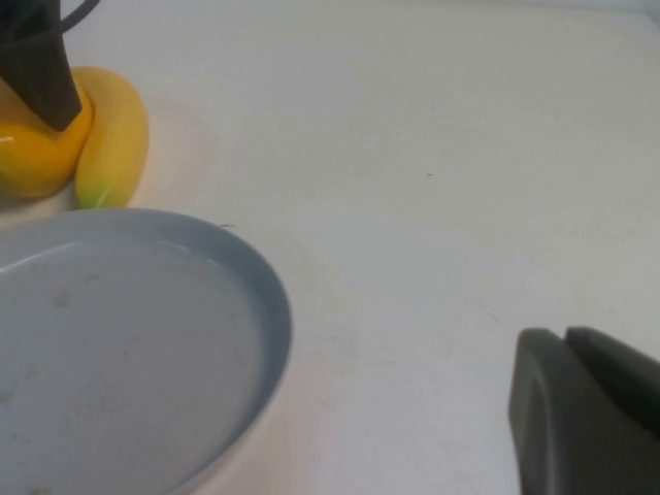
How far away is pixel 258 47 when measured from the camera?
605 mm

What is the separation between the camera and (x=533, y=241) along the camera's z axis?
0.408 metres

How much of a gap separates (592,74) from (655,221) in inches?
9.16

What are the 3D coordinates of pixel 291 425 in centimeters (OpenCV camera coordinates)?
(-1.7, 7.7, 29.2)

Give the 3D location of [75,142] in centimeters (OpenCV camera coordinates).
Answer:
(-15.1, -7.1, 37.7)

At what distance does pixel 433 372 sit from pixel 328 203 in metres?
0.151

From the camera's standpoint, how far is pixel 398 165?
1.528ft

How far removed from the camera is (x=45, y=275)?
13.72 inches

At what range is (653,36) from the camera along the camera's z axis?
27.38 inches

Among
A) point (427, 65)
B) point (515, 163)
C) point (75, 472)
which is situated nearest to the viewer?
point (75, 472)

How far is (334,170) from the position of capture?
17.90 inches

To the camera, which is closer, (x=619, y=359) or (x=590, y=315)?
(x=619, y=359)

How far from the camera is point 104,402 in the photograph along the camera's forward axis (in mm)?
290

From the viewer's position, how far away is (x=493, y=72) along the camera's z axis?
59.8cm

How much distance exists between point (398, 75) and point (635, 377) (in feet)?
1.708

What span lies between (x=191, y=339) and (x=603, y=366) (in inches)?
9.81

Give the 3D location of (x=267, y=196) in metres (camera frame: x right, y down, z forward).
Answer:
(-0.041, -0.044, 0.425)

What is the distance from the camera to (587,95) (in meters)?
0.574

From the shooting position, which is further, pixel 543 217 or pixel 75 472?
pixel 543 217

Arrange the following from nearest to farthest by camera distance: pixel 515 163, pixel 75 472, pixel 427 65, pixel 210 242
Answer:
pixel 75 472, pixel 210 242, pixel 515 163, pixel 427 65

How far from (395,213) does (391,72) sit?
0.716 ft

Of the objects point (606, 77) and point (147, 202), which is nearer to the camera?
point (147, 202)

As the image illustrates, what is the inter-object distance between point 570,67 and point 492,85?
0.099 metres
